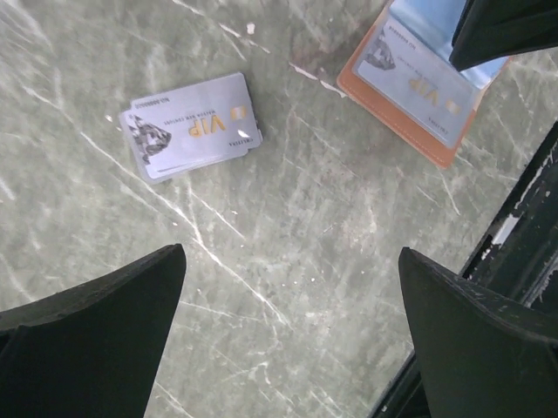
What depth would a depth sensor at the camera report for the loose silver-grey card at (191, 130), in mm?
289 millimeters.
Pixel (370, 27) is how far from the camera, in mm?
282 millimeters.
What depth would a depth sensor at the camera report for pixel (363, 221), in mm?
318 millimeters.
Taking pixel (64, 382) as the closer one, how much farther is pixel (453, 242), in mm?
243 millimeters.
